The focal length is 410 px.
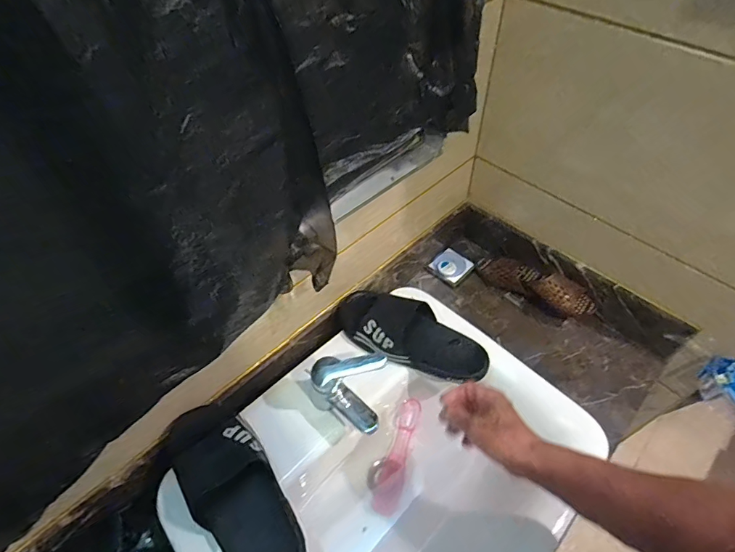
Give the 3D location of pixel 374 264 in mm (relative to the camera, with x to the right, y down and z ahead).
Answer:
(15, -23, 815)

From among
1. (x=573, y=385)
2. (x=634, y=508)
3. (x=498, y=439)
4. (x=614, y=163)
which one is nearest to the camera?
(x=634, y=508)

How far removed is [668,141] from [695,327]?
13.74 inches

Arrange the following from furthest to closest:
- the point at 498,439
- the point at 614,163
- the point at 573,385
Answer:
the point at 573,385, the point at 614,163, the point at 498,439

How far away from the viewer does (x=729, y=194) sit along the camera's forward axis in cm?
61.9

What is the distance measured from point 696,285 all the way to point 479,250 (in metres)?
0.45

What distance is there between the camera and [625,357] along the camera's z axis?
82.8 cm

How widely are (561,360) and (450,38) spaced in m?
0.64

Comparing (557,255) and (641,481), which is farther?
(557,255)

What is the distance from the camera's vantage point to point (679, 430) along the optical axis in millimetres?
1361

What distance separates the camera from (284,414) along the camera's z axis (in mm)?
659

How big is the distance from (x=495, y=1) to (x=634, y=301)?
23.73 inches

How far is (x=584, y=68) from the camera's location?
2.089 ft

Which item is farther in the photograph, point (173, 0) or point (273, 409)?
point (273, 409)

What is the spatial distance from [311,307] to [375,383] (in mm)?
175

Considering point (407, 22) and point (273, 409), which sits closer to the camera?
point (407, 22)

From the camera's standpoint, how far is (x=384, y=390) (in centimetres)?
69.7

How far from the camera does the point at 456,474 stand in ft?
2.24

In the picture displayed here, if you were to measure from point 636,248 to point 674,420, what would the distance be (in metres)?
1.00

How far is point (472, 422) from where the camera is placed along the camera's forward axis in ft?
1.66

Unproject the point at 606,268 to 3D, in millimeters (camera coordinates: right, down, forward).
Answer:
(477, -15, 803)

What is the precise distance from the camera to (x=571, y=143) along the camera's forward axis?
2.404ft

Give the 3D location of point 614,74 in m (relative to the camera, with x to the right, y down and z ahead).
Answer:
(0.375, -0.304, 0.608)
